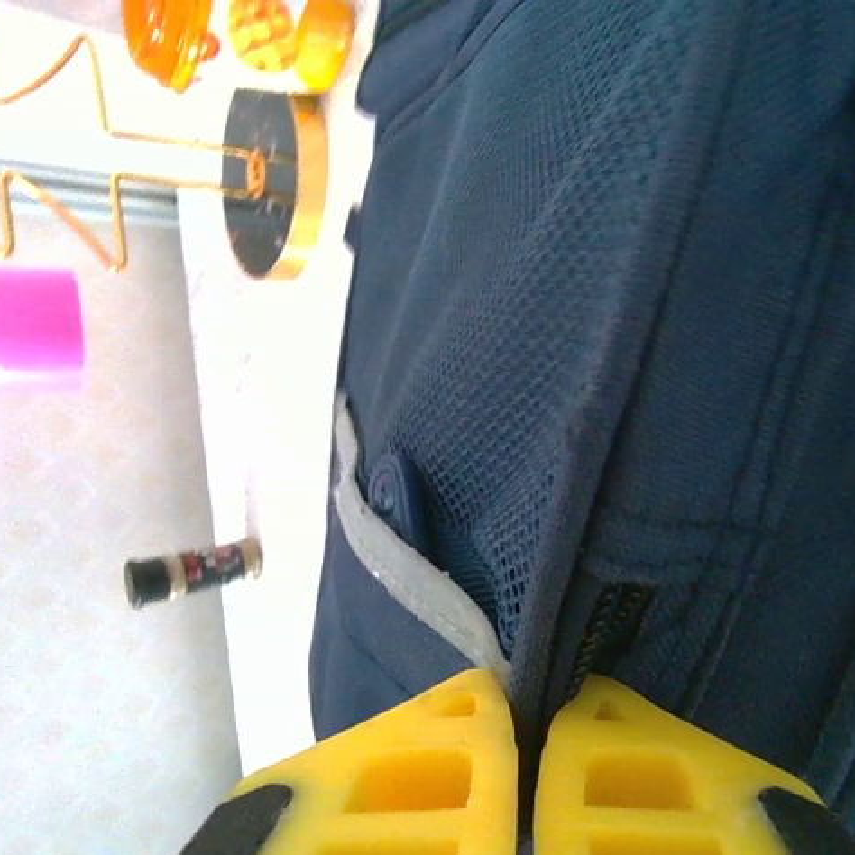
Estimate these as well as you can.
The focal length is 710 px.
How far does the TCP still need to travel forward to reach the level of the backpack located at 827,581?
The backpack located at 827,581 is 1.7 cm ahead.
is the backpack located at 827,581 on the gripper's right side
Yep
